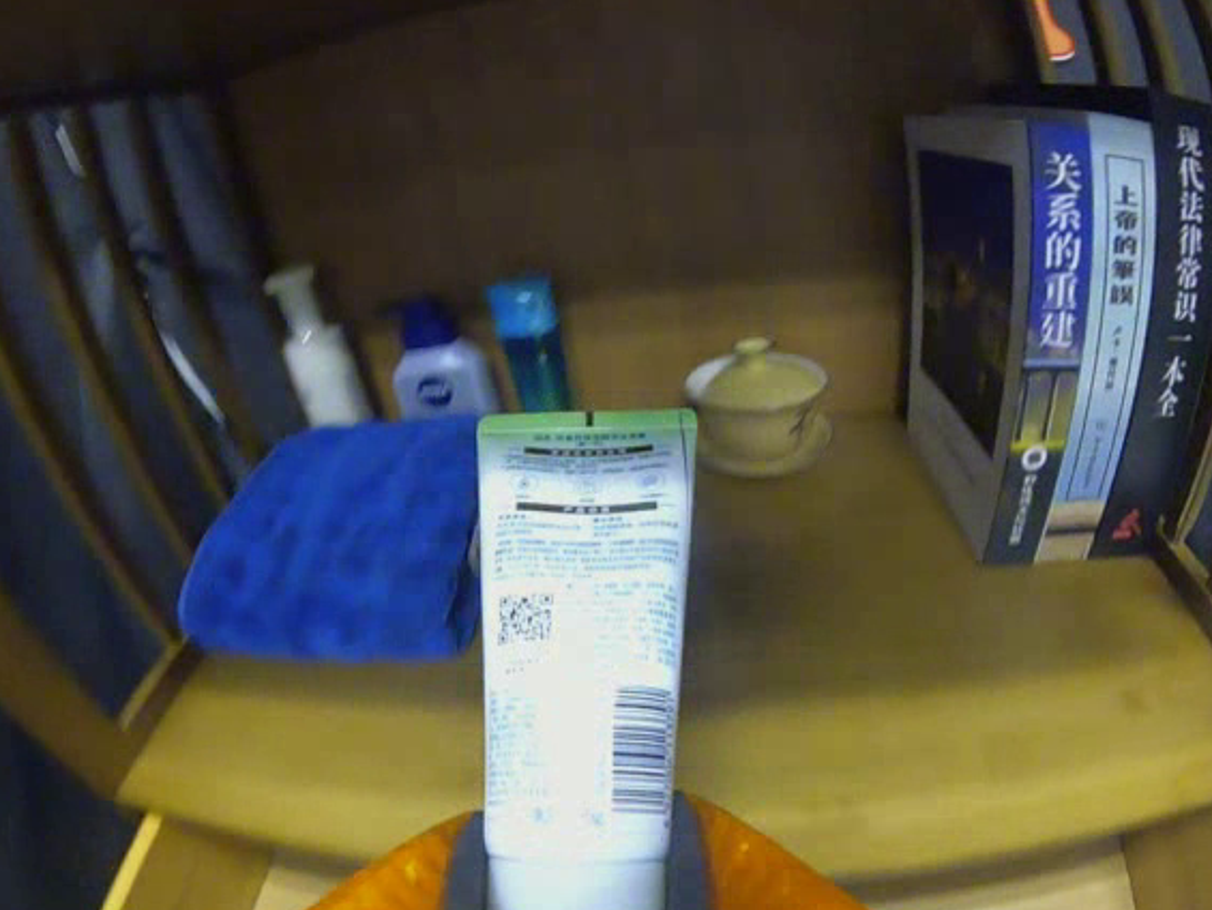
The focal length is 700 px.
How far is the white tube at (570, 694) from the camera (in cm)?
12.2
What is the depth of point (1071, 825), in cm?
19.3
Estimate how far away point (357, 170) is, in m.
0.396
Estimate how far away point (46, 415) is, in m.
0.250
